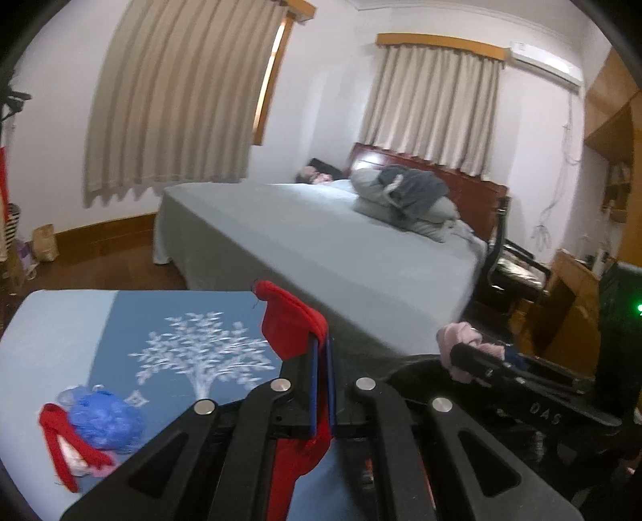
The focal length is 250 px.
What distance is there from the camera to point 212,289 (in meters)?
1.03

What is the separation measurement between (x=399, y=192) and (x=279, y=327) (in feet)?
4.44

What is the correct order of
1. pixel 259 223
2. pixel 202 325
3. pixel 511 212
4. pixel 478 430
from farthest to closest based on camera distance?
pixel 511 212 → pixel 259 223 → pixel 202 325 → pixel 478 430

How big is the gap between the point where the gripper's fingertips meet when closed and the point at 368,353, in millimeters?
468

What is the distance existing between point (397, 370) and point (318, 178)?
260.6cm

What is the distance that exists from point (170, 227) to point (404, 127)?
2.36m

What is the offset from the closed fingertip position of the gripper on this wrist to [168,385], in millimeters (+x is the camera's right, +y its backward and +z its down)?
(-191, -111, 106)

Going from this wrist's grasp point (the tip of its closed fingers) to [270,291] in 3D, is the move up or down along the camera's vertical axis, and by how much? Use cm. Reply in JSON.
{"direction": "up", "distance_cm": 2.4}

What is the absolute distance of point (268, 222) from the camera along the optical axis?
1.00 meters

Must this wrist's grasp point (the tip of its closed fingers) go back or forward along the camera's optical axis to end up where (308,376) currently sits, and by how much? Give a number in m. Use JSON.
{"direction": "back", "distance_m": 0.048}

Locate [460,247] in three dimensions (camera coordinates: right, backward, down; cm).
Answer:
(93.8, -145.4, -17.5)

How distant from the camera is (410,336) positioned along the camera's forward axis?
0.54 m

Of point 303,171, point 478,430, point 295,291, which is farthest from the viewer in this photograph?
point 303,171

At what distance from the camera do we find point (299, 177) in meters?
2.81

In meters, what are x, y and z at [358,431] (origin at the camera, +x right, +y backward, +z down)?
(0.013, -0.068, 0.052)

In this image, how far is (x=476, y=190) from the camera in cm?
186.0

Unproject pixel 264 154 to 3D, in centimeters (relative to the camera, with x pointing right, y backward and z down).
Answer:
(-59.5, -233.8, -125.5)

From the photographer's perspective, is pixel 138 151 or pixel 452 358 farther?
pixel 138 151

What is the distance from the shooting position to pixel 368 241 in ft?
3.50

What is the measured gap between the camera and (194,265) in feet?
3.68

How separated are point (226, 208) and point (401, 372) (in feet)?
3.41

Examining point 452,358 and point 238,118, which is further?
point 238,118

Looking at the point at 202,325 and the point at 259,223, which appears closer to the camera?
the point at 202,325

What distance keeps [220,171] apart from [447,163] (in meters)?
2.14

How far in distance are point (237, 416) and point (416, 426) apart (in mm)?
55

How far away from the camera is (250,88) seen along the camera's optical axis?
172.0cm

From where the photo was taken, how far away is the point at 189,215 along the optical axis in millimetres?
1081
